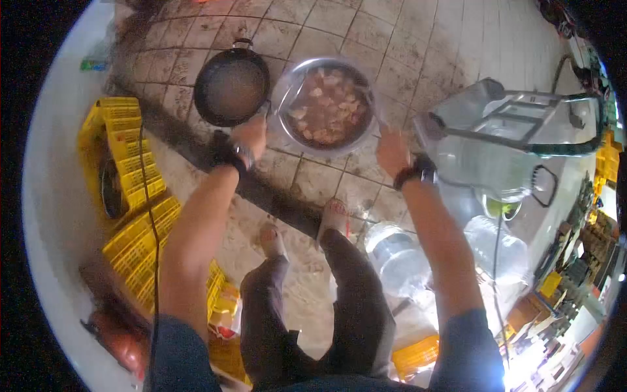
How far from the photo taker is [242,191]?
0.870m

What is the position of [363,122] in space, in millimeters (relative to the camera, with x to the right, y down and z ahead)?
(153, -320, 814)

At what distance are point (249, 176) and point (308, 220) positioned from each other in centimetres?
35.2

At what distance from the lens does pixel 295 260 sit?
1011 millimetres

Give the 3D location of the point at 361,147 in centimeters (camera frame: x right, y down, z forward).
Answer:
(14.9, -22.3, 87.7)

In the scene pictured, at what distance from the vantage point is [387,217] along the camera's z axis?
3.543ft

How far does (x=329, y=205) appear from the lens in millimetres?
929

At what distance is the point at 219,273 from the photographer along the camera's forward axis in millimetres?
937

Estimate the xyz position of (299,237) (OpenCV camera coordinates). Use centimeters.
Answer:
(-14.5, 20.1, 97.5)

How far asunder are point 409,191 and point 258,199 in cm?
71.3

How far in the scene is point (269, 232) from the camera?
3.009ft

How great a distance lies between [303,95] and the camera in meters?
0.729

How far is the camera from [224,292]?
932 millimetres

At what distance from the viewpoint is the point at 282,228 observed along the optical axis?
0.951m
